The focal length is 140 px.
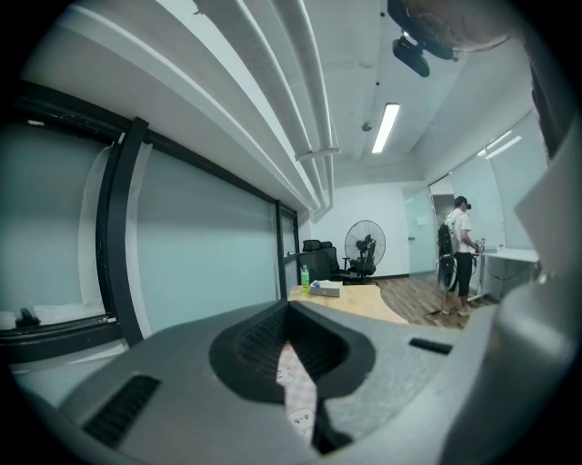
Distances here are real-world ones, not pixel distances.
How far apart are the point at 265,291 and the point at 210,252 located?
0.854 metres

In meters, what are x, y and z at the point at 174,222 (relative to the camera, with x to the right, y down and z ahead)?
(-0.647, -0.058, 0.634)

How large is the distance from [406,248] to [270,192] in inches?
133.70

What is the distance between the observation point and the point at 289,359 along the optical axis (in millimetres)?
400

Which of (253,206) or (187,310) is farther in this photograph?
(253,206)

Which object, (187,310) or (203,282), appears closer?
(187,310)

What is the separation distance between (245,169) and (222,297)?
992 mm

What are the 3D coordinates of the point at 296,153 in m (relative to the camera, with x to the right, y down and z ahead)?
(0.064, -0.716, 1.148)

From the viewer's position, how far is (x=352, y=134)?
2.359 metres

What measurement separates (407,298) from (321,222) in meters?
2.505

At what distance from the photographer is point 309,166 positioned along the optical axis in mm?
1400

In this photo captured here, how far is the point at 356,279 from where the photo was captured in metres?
2.687

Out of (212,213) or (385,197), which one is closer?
(212,213)

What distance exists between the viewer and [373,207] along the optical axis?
3087 millimetres

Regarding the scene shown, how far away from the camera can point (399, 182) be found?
113.67 inches

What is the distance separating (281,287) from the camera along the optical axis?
178.5cm

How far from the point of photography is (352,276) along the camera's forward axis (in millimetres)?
2462
